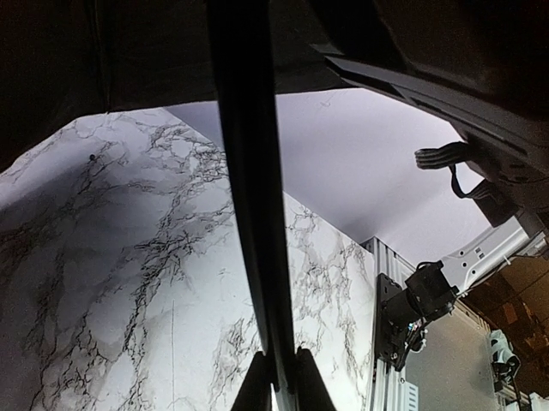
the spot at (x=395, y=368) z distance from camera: 0.40 m
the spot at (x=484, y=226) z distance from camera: 0.58 m
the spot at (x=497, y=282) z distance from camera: 2.50 m
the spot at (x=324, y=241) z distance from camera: 0.53 m
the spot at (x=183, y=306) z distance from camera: 0.30 m
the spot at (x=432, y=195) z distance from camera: 0.58 m
